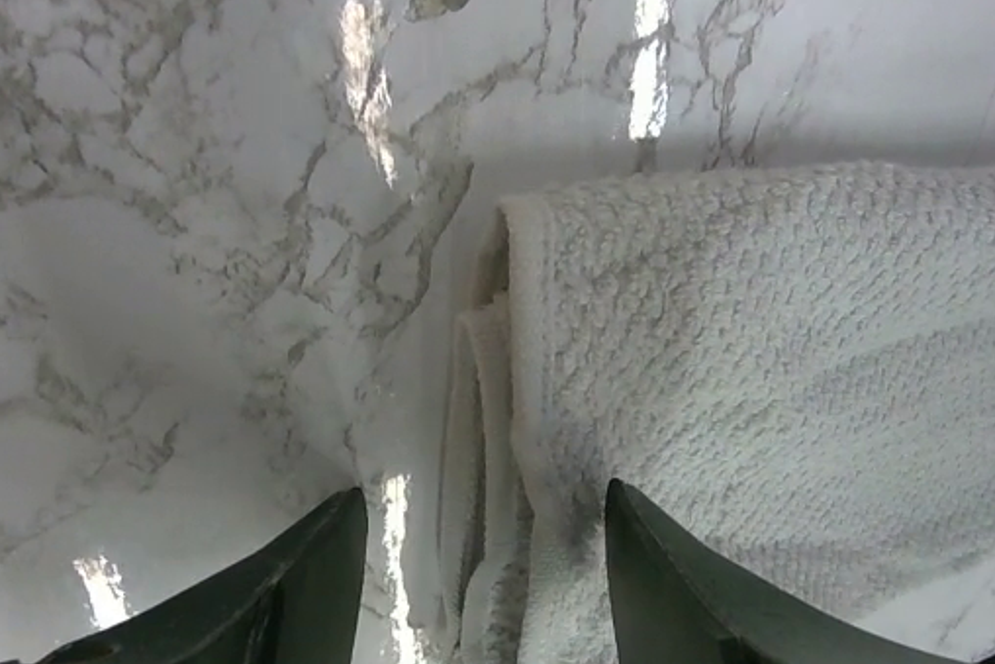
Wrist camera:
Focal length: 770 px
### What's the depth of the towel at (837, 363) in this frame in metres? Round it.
0.16 m

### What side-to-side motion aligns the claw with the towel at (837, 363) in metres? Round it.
right 0.08 m

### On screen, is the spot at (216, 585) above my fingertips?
no

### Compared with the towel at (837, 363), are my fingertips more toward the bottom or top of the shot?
bottom

